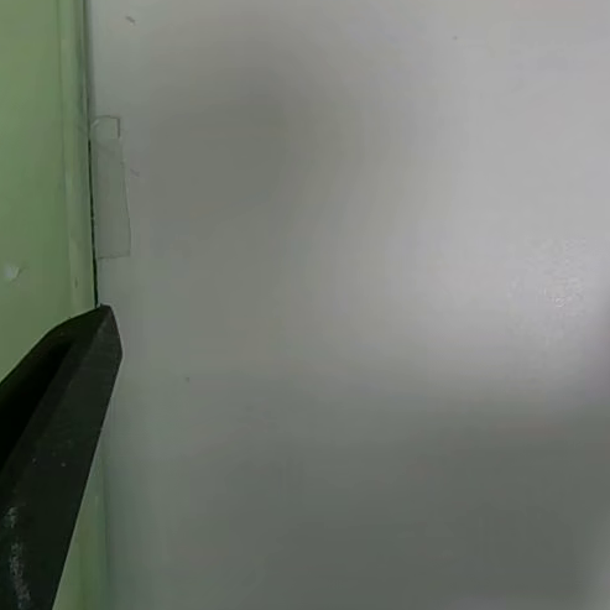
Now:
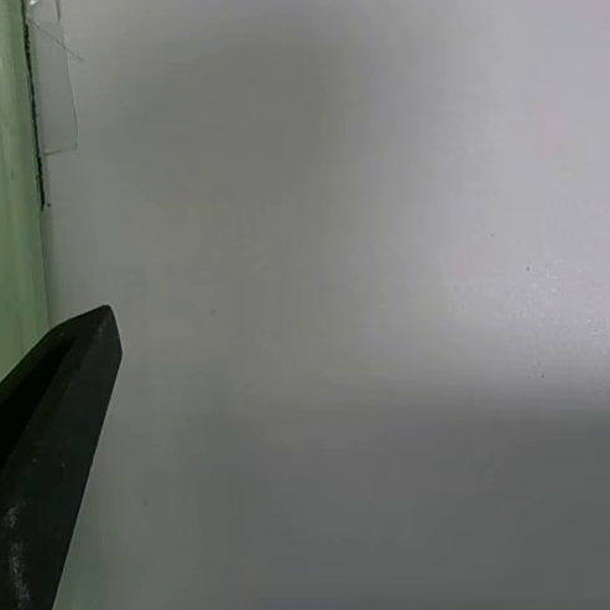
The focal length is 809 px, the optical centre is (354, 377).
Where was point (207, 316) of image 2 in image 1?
[242, 410]
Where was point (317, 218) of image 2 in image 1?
[346, 326]
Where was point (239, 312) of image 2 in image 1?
[272, 407]
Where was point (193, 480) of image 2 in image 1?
[224, 560]
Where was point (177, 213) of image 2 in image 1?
[219, 315]
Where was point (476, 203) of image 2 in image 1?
[489, 319]
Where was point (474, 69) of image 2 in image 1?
[490, 200]
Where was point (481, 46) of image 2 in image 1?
[497, 180]
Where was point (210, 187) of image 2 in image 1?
[250, 293]
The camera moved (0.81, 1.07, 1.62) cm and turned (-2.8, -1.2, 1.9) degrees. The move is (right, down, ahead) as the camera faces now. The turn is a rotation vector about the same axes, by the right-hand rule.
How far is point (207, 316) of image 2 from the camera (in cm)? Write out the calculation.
Same point in image 1: (242, 410)
Lens distortion: small
With the camera's turn undone = (242, 410) rotated by (2.8, 1.2, -1.9) degrees = (260, 374)
Parallax in y = 374 - 316 = 58 px
Pixels from centre = 374 - 377 = -3 px
Depth = (focal length × move down - pixels from centre × move ahead) / parallax = (809 × 1.07 - (-3) × 1.62) / 58 = (865.63 - (-4.86)) / 58 = 870.49 / 58 = 15.0 cm
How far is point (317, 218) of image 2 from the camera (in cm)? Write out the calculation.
Same point in image 1: (346, 326)
Lens distortion: small
With the camera's turn undone = (346, 326) rotated by (2.8, 1.2, -1.9) degrees = (361, 286)
Parallax in y = 286 - 218 = 68 px
Pixels from centre = 286 - 377 = -91 px
Depth = (focal length × move down - pixels from centre × move ahead) / parallax = (809 × 1.07 - (-91) × 1.62) / 68 = (865.63 - (-147.42)) / 68 = 1013.05 / 68 = 14.9 cm
